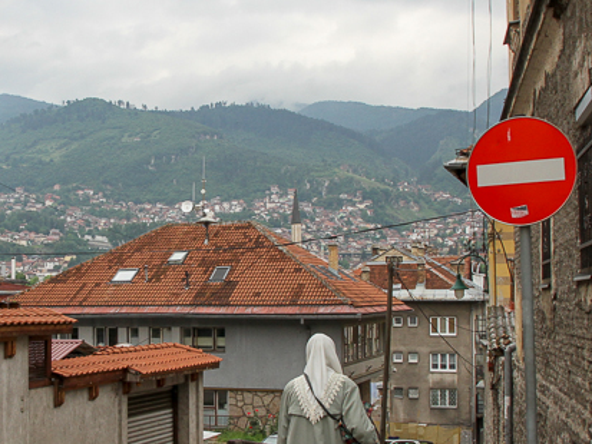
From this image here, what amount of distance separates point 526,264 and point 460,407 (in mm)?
53069

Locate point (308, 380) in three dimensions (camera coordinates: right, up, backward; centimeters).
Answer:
(8, -107, -681)

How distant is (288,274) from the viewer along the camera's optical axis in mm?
43359

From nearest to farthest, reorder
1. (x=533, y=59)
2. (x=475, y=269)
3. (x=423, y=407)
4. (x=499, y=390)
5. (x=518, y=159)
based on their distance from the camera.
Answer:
(x=518, y=159) → (x=533, y=59) → (x=499, y=390) → (x=423, y=407) → (x=475, y=269)

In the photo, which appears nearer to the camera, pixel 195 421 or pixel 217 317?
pixel 195 421

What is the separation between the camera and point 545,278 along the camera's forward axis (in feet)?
39.4

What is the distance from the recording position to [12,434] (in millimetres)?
17843

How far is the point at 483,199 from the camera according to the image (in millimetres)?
6150

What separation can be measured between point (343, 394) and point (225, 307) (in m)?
35.1

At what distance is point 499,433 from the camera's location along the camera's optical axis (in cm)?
2128

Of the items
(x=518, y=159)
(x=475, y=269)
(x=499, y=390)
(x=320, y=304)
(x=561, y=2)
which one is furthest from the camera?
(x=475, y=269)

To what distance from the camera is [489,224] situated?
2582 centimetres

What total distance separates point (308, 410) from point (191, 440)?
20.2 metres

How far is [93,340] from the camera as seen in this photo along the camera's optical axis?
4424 centimetres

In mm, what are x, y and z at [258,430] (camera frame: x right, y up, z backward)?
(-1529, -8415, -40559)

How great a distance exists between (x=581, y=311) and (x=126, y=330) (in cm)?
3592

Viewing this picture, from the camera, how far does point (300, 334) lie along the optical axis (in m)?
41.3

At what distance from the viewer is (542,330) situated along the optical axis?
12.1m

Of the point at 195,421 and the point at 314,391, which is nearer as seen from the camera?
the point at 314,391

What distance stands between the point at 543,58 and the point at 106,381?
44.2ft

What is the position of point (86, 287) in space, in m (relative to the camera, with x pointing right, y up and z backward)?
(-9.51, -2.97, -44.95)

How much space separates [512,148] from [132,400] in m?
18.7

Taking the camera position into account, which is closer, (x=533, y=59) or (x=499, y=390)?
(x=533, y=59)
